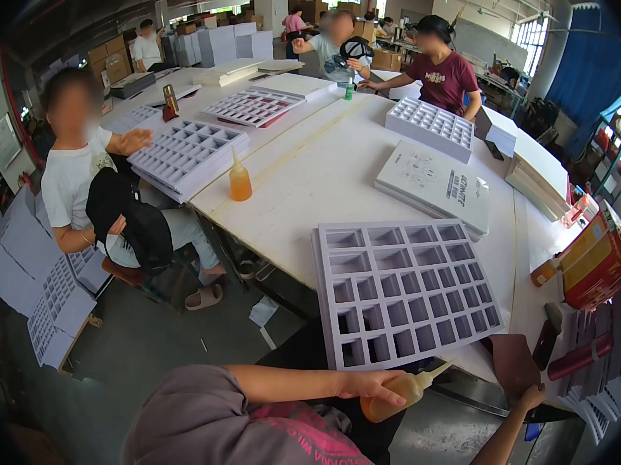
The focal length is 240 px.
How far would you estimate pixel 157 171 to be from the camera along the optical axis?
68.4 centimetres

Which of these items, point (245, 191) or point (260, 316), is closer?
point (245, 191)

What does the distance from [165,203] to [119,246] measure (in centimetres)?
35.3

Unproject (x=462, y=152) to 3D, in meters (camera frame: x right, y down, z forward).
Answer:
(0.692, -0.362, 0.880)

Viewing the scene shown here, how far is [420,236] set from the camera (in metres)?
0.618

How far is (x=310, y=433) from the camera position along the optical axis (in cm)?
22.9

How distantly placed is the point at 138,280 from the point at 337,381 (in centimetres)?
86.7

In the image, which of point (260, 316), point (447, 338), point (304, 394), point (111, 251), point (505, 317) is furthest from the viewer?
point (260, 316)

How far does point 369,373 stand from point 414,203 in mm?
542

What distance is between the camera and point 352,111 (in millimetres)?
1102

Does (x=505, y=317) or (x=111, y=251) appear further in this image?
(x=111, y=251)

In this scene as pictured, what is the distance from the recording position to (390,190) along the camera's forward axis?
726 mm

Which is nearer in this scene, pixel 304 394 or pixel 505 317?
pixel 304 394

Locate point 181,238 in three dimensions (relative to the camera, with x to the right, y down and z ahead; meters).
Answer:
(-0.496, 0.022, 0.824)

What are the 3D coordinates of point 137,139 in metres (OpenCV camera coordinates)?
(-0.524, -0.280, 0.540)

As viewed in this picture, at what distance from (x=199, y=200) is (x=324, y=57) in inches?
54.80

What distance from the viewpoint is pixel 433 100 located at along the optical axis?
126.6 centimetres

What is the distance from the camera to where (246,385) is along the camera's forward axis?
0.994 feet

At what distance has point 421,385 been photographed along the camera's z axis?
292 mm

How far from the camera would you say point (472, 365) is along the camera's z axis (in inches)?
16.14

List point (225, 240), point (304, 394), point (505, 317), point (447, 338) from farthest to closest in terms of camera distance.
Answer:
point (225, 240) → point (505, 317) → point (447, 338) → point (304, 394)

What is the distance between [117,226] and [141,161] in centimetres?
36.5

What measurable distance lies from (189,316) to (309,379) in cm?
107.6
